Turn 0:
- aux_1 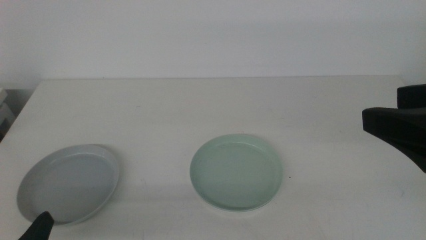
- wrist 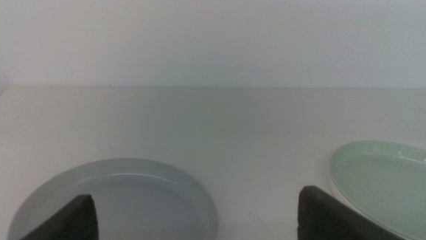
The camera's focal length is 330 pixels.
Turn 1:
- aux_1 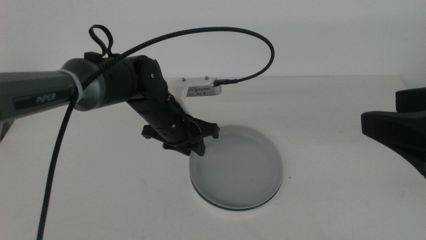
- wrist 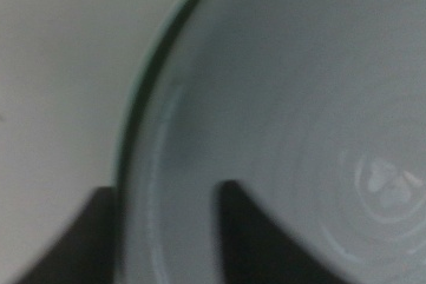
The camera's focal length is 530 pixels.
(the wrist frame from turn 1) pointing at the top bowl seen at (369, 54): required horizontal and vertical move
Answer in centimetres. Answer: right: 6.6 / up: 1.6
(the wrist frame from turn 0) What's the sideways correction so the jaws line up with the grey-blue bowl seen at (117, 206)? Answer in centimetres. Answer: left: 7.9
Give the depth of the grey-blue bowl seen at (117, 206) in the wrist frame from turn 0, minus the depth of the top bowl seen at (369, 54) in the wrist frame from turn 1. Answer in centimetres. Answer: 16.5
